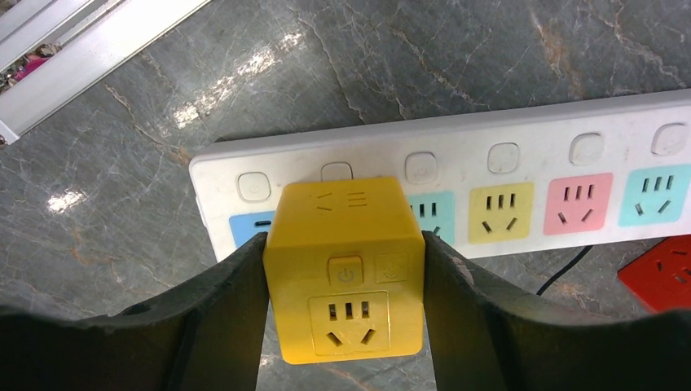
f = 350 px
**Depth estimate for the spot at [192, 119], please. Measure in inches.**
around 7.5 inches

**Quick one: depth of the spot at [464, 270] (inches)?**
around 4.0 inches

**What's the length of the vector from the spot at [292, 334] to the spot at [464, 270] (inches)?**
around 2.9 inches

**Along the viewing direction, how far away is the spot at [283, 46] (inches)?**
around 7.0 inches

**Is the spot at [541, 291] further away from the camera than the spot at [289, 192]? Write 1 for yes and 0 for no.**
1

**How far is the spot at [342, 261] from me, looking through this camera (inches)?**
around 4.9 inches

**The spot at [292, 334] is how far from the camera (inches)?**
around 5.4 inches

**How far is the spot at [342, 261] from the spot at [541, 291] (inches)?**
around 7.5 inches

